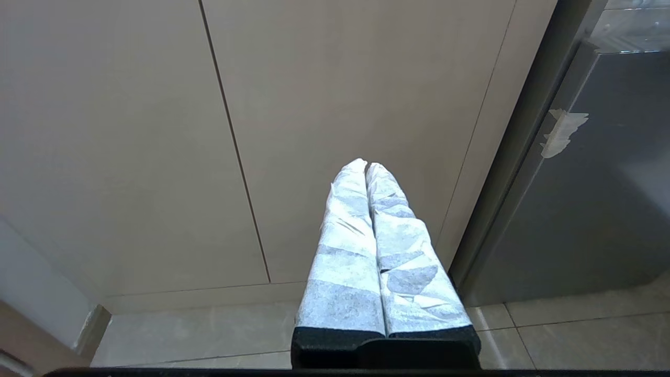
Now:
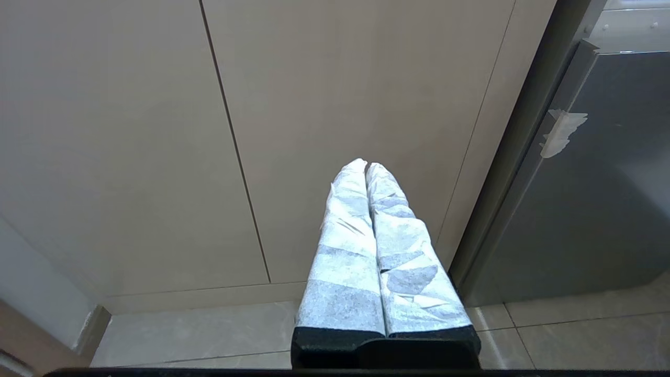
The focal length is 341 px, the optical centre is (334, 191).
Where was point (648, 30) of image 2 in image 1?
[649, 30]
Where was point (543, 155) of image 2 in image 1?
[544, 155]
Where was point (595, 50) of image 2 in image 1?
[596, 50]
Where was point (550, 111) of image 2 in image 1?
[551, 111]
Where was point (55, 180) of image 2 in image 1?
[54, 180]
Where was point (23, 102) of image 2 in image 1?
[22, 102]
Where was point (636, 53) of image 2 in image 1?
[637, 53]
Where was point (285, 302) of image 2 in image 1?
[285, 303]
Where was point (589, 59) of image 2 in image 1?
[590, 60]
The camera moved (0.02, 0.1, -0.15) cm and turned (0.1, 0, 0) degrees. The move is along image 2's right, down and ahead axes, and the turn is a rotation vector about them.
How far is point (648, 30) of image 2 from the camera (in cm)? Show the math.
In image 1: (649, 30)
Lens distortion: small
Corrected for the turn = (649, 30) rotated by (-0.1, 0, 0) degrees = (649, 31)
Disparity in x = 649 - 648 = 1 px, too small to triangulate
Depth ≈ 53.4 cm
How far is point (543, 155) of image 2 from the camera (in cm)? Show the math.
In image 1: (544, 155)
Lens distortion: small
Corrected for the turn = (544, 155) rotated by (-0.1, 0, 0) degrees = (544, 156)
Disparity in x = 544 - 543 = 1 px, too small to triangulate
Depth ≈ 62.5 cm
